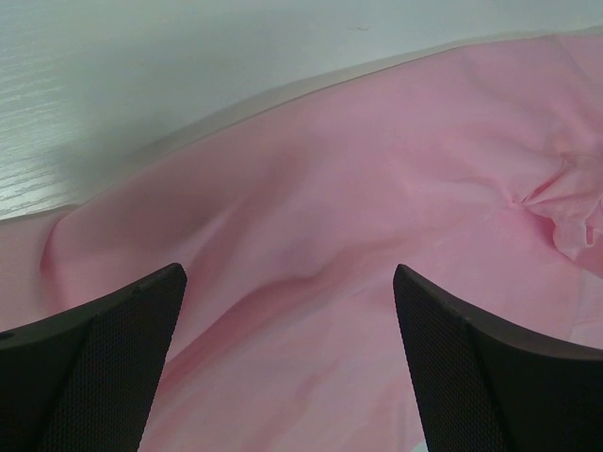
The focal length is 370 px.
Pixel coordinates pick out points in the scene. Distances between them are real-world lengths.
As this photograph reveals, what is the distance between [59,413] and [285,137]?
0.545ft

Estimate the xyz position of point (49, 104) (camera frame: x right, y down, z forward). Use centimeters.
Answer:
(-11.1, -5.5, 16.1)

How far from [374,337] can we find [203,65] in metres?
0.211

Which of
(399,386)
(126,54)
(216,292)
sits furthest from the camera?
(399,386)

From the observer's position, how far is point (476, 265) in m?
0.304

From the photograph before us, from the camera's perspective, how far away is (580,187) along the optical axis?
1.132 feet

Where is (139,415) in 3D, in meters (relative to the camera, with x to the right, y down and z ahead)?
(-0.048, 0.056, 0.110)

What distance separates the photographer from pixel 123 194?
0.177 m

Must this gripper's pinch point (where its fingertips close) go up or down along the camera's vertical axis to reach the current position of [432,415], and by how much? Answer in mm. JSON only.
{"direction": "down", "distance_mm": 36}

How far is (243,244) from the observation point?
0.700ft

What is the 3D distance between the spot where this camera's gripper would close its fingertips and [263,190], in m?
0.074

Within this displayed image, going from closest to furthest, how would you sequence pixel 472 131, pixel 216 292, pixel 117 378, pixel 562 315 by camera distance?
pixel 117 378 < pixel 216 292 < pixel 472 131 < pixel 562 315

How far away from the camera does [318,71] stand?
0.692 ft

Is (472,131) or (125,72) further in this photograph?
(472,131)

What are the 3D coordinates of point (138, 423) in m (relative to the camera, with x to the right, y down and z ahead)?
(-0.048, 0.058, 0.109)

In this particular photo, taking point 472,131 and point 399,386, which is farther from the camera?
point 399,386

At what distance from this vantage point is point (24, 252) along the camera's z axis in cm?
16.8

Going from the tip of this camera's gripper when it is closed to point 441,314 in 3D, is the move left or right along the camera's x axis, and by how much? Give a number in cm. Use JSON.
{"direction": "right", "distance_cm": 4.3}

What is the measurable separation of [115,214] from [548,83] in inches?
13.03

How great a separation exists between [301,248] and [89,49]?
14.8 centimetres

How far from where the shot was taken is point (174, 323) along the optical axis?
13.7cm

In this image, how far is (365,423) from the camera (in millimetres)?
289

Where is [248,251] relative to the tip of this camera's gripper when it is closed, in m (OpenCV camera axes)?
(-0.025, -0.004, 0.066)

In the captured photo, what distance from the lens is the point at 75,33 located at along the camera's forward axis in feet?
0.525

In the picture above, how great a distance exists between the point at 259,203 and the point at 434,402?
0.140 m

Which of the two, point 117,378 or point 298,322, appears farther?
point 298,322

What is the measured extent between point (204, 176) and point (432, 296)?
0.132 meters
